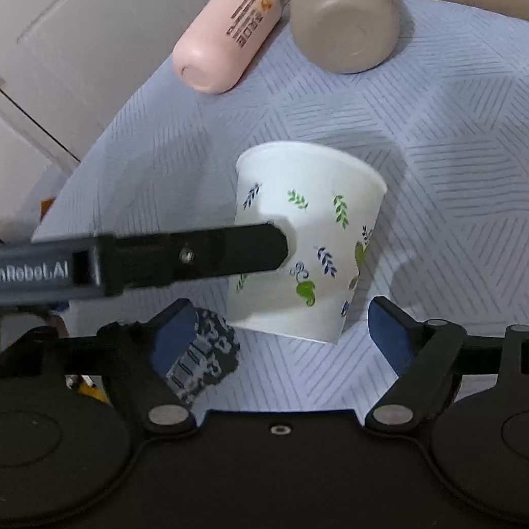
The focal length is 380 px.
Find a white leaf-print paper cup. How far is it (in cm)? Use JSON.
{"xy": [319, 194], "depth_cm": 15.2}
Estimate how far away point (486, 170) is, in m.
0.189
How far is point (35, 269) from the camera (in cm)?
9.3
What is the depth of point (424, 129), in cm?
21.6
